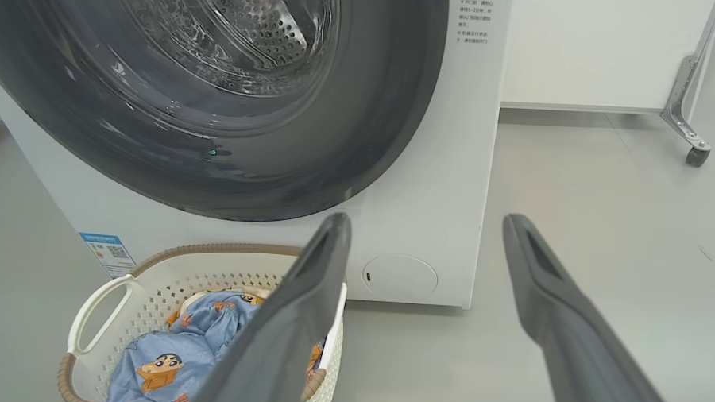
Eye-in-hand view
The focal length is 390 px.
### the depth at the surface at x=703, y=151?
A. 16.5 inches
B. 34.4 inches
B

### For this photo, is the surface at x=616, y=116 or the surface at x=669, y=181 closer to the camera?
A. the surface at x=616, y=116
B. the surface at x=669, y=181
B

### How far is the surface at x=383, y=239 from me, looking through this camera?
A. 20.8 inches
B. 41.5 inches
A

